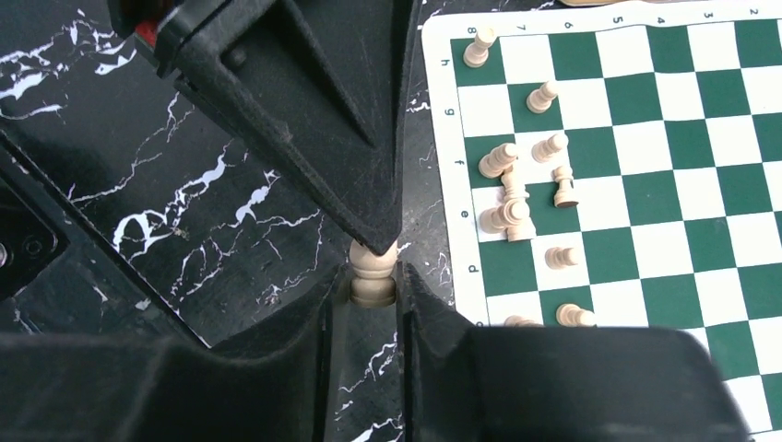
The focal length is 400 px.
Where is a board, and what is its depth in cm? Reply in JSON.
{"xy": [666, 69], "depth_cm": 29.5}
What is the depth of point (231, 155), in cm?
26.9
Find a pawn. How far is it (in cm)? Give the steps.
Position in the image: (476, 52)
Endpoints: (469, 65), (491, 29)
Size in pixels = sqrt((491 - 469)^2 + (65 - 29)^2) = 42 px
True size: about 2.8 cm
Depth = focal length * true size / size in pixels = 400 * 2.8 / 42 = 26.7 cm
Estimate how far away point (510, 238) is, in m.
0.262
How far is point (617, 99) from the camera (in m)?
0.290
